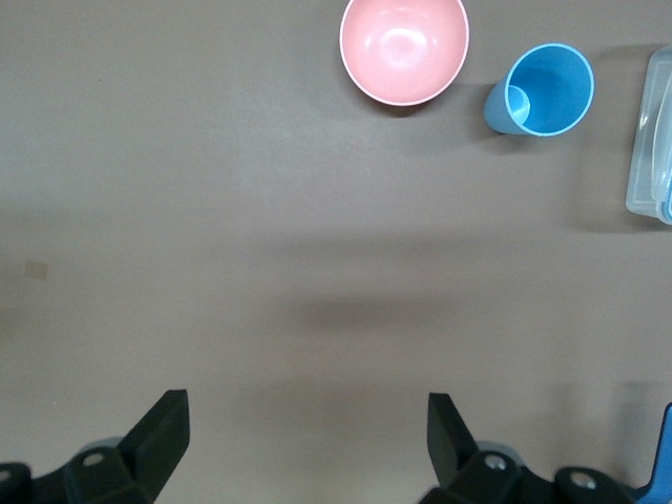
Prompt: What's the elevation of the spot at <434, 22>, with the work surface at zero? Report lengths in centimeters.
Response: 2.7 centimetres

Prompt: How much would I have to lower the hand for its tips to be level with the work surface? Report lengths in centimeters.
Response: 35.9 centimetres

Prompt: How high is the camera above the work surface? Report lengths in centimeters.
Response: 50.9 centimetres

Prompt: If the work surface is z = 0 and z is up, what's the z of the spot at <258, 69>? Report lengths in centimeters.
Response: 0.0 centimetres

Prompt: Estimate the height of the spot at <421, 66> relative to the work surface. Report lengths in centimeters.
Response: 1.8 centimetres

